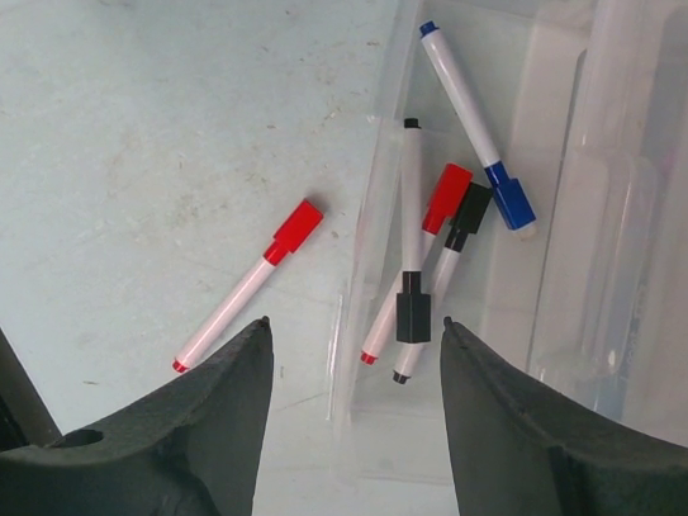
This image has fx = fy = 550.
Input: Turn this photo 90° to the right: does the red-capped marker near 307,217 end up above or below the blue marker near 512,202?
Output: above
Input: Of the blue marker near 512,202 or the red-capped marker near 307,217, which would a left-moving sweep hit last?
Output: the red-capped marker
